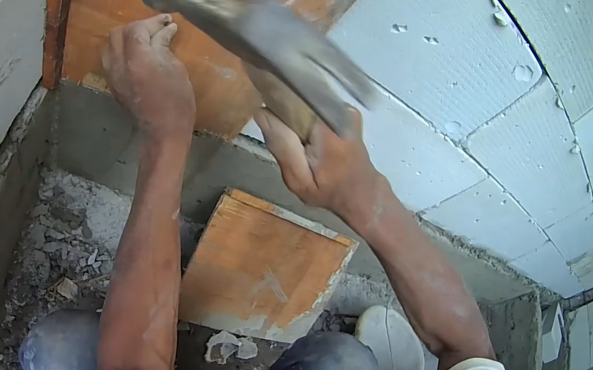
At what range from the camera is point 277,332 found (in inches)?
29.60

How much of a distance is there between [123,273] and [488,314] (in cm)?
176.1

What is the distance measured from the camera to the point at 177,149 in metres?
0.307

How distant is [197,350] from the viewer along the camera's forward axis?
0.630 meters

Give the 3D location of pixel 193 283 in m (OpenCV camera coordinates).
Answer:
(-0.199, 0.199, 0.625)

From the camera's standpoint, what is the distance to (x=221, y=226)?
623mm

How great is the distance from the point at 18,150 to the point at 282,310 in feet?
2.070

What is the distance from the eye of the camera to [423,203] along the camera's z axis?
679 mm

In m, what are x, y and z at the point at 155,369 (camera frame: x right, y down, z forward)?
(-0.122, 0.178, 0.259)

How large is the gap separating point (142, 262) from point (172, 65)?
19.4 cm

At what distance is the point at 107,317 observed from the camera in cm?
25.4

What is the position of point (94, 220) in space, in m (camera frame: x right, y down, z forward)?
(-0.418, 0.079, 0.605)

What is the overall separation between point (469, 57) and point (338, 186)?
0.272 m

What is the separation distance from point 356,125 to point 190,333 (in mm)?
595

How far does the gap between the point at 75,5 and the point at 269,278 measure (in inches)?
24.48

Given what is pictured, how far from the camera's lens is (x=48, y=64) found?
12.54 inches

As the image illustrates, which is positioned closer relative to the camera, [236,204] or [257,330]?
[236,204]

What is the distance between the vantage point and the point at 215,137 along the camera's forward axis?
50.4cm

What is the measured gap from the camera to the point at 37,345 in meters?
0.239
